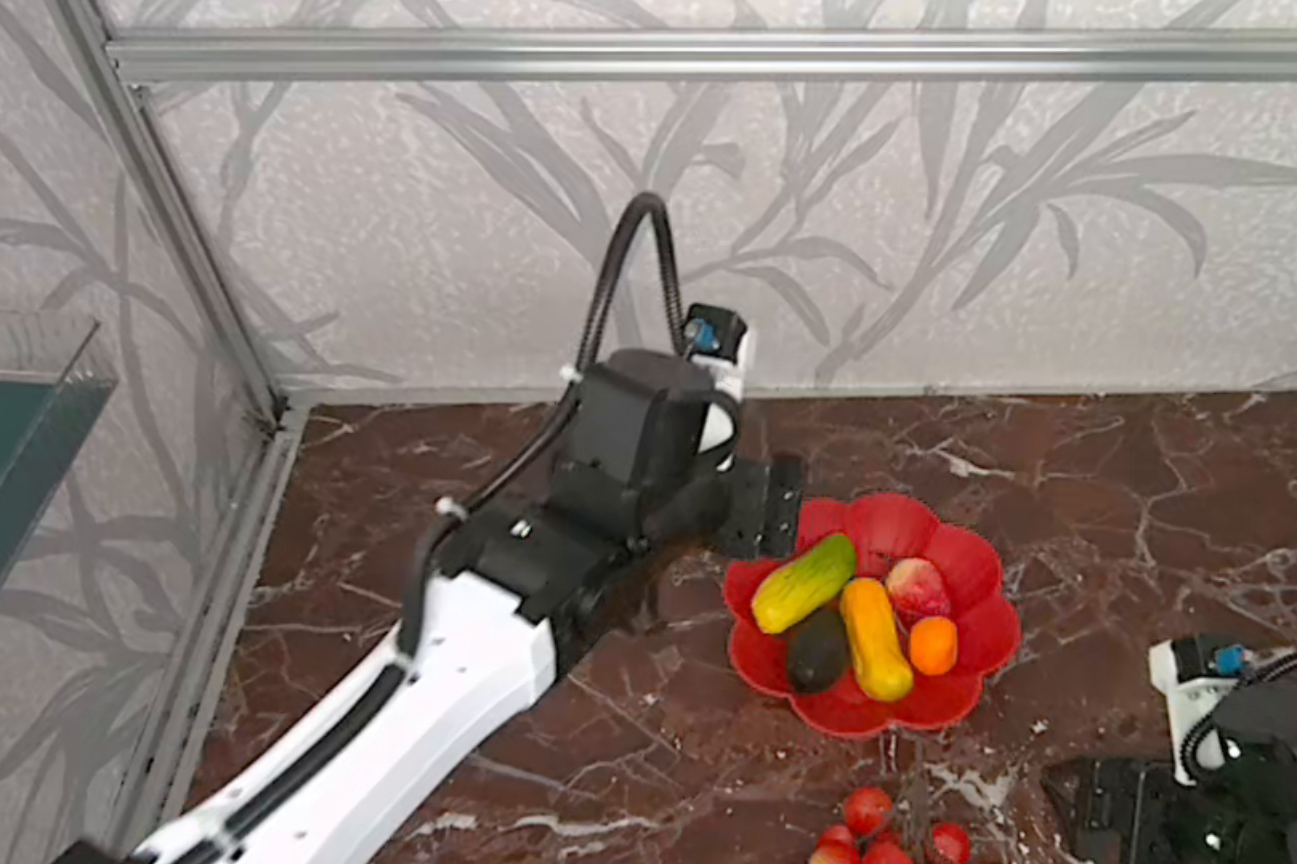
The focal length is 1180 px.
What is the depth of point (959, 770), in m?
0.972
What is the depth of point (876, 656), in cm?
99.7
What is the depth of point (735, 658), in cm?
98.1
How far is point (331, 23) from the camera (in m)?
0.957
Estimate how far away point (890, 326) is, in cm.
122.0
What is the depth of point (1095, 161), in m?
1.075
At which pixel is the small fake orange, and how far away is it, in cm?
(932, 645), 99.8 cm
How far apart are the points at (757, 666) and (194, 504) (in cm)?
59.0
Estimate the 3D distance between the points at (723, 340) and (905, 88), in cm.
44.5
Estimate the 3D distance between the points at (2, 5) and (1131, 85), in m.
0.888
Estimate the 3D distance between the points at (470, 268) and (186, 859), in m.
0.813
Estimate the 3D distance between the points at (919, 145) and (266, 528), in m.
0.719
